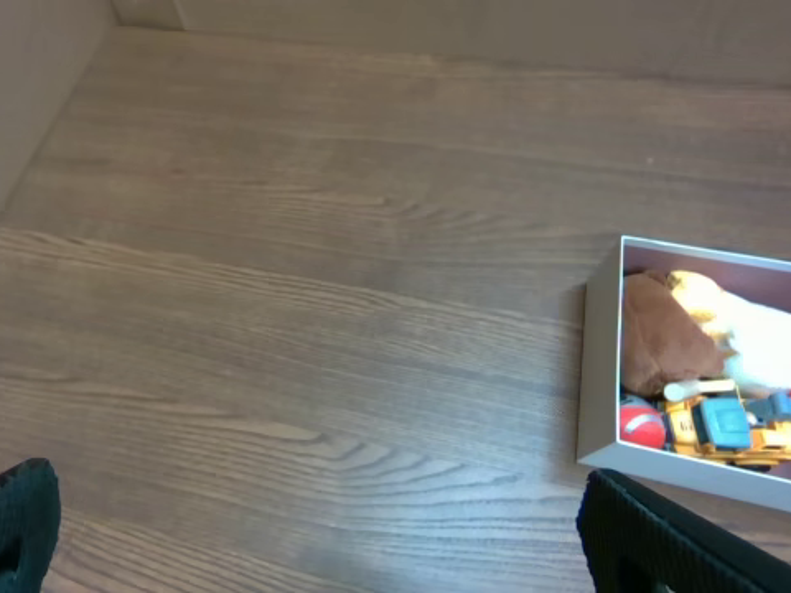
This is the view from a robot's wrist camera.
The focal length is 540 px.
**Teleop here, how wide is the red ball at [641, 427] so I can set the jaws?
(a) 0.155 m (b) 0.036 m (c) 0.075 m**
(b)

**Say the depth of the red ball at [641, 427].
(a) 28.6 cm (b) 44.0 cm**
(b)

